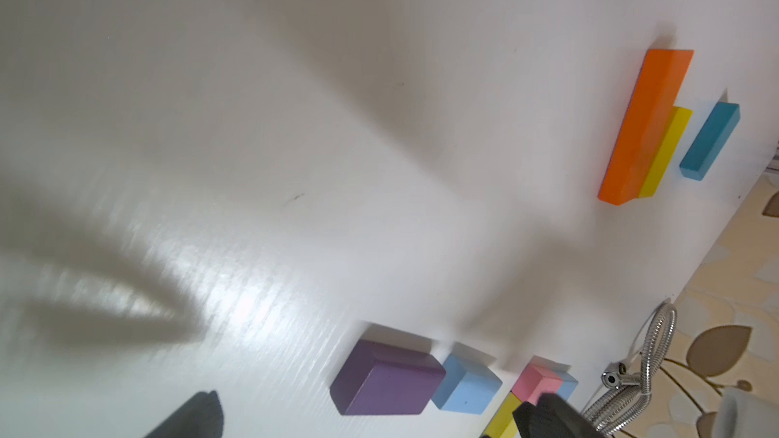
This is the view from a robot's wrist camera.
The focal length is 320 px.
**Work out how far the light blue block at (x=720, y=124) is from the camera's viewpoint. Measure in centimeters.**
28.4 cm

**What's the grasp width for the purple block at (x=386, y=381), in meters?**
0.031 m

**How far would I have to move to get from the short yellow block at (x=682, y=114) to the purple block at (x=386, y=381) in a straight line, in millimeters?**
257 mm

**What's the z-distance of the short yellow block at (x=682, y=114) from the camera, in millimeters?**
220 mm

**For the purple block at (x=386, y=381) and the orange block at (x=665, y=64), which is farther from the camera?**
the orange block

